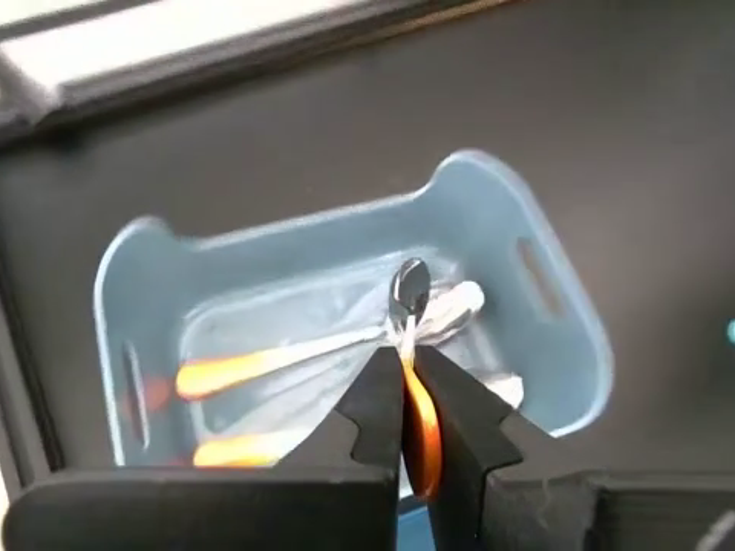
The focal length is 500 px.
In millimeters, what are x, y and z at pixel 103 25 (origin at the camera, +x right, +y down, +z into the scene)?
(-190, -180, 350)

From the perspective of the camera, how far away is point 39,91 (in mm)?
294

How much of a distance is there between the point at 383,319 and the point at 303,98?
172mm

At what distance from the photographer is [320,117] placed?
347 mm

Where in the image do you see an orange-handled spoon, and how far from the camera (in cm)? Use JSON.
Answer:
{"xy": [423, 426], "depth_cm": 8.2}

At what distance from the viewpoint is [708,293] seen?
32.8 centimetres

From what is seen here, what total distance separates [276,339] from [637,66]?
0.367 metres

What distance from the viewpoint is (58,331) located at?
268mm

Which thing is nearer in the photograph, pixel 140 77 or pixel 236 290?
pixel 236 290

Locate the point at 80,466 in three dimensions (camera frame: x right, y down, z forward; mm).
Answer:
(-145, 96, 244)

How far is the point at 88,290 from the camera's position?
0.279 meters

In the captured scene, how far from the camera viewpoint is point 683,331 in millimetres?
314

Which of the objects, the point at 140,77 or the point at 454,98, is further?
the point at 454,98

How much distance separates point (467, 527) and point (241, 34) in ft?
1.198

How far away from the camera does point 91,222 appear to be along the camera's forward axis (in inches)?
11.61

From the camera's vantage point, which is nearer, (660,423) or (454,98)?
(660,423)

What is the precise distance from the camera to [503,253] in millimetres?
266

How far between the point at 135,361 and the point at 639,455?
27.0 centimetres
